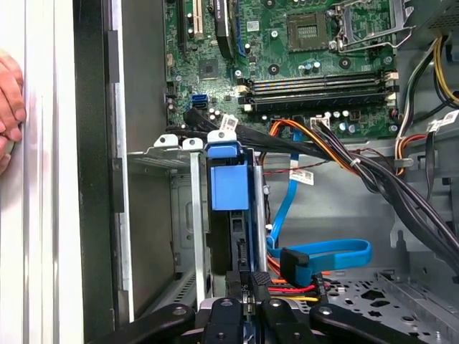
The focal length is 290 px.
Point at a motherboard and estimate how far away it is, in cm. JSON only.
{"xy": [259, 61], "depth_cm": 31.4}
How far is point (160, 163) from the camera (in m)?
0.263
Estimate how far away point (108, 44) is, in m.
0.169
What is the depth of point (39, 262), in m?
0.356
